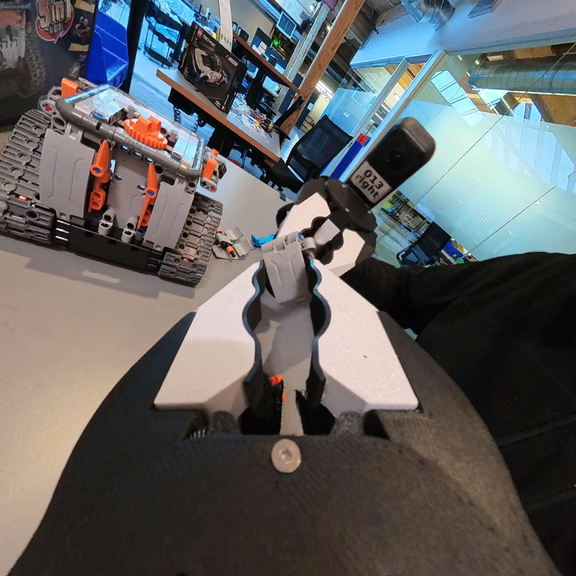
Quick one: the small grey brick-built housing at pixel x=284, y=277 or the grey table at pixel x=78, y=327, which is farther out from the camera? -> The grey table is deeper.
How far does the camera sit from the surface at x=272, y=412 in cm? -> Close to 21.3 centimetres.
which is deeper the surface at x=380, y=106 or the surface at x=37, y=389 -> The farther one is the surface at x=380, y=106.
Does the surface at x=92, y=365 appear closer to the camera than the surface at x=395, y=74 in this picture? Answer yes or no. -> yes
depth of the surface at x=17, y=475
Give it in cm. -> The camera is 11.7 centimetres from the surface at x=17, y=475.
